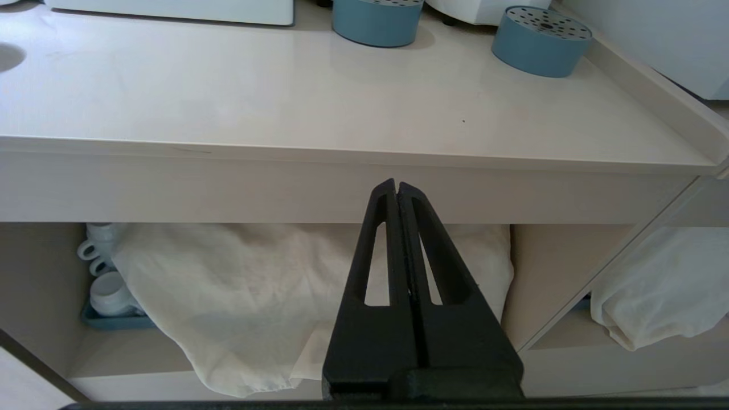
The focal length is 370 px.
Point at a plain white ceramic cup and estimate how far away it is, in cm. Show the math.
Location: (115, 302)
Edges: (98, 277), (122, 315)
Size in pixels = √((122 − 98)² + (315 − 277)²) = 45 px
Real size ≈ 7.8 cm
Depth = focal length × real size / size in pixels = 370 × 7.8 / 45 = 64.1 cm
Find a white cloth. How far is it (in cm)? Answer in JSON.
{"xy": [659, 300], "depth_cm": 78.2}
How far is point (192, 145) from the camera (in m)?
0.301
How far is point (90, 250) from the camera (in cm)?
64.1
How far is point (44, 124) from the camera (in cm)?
29.2
